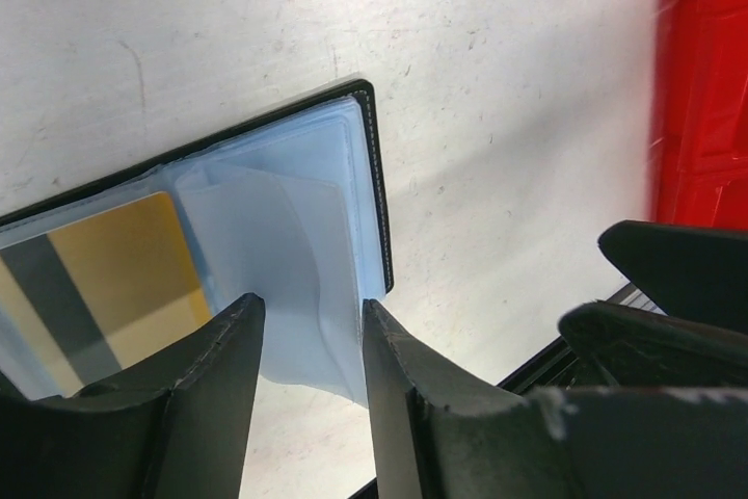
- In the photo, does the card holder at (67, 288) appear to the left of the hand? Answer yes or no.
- yes
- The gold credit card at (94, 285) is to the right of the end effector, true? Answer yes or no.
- no
